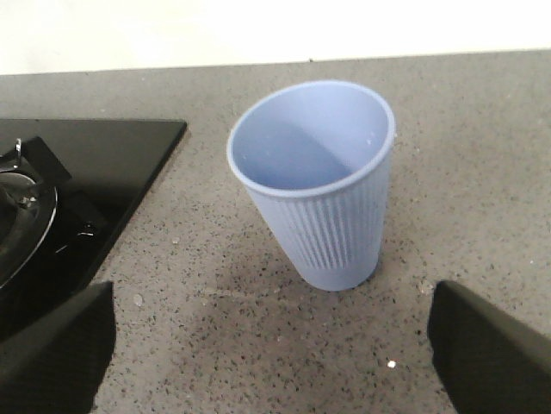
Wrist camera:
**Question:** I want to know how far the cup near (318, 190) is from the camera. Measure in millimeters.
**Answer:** Roughly 179 millimeters from the viewpoint.

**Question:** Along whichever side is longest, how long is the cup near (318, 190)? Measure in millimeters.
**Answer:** Roughly 108 millimeters.

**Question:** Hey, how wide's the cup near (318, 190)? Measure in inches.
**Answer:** That'd be about 3.0 inches.

